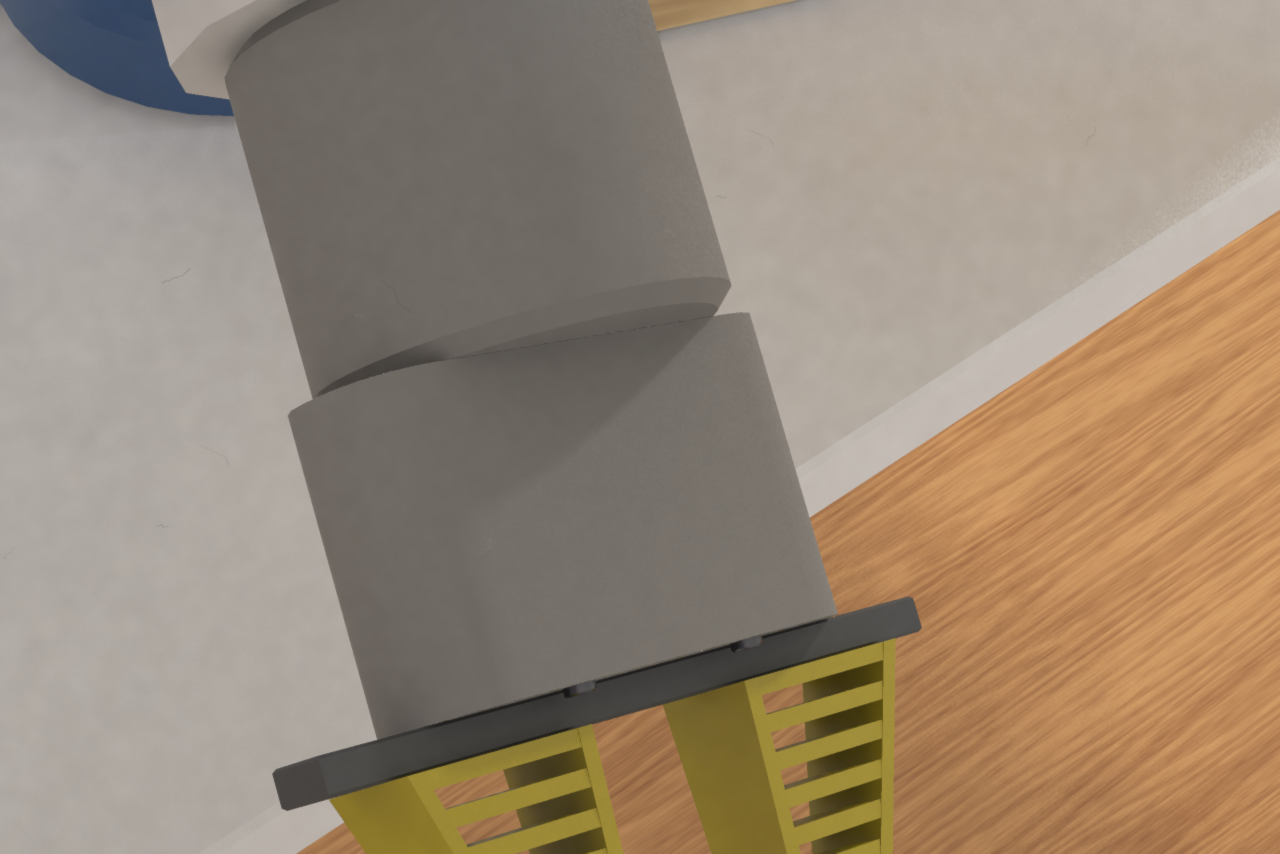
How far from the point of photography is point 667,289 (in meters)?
0.427

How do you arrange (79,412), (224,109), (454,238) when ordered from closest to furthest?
(454,238) → (79,412) → (224,109)

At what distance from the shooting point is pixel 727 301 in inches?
30.84

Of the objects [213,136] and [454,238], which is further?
[213,136]

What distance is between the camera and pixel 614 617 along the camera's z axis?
1.402 ft

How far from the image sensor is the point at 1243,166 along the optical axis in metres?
0.822

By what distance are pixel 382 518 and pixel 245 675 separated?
0.306 meters

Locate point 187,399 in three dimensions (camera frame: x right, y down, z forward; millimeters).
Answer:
(-116, -7, 754)

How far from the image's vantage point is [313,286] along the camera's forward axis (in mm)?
431

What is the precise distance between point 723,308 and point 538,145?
0.363 m

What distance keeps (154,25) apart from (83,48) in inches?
1.02

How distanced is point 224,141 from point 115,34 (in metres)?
0.042

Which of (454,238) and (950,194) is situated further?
(950,194)

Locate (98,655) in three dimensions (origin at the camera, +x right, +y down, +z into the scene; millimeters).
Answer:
(-130, 55, 711)

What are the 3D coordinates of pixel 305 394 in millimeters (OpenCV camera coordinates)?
(-86, -8, 757)

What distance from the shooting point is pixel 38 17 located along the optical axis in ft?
2.609

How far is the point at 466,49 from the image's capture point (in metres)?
0.421

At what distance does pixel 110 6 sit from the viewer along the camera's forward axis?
0.779 m

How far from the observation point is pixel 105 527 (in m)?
0.731

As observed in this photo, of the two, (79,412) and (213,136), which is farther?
(213,136)

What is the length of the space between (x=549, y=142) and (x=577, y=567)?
0.061 meters

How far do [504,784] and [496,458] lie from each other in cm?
108.9

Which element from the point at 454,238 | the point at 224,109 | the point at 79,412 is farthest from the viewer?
the point at 224,109
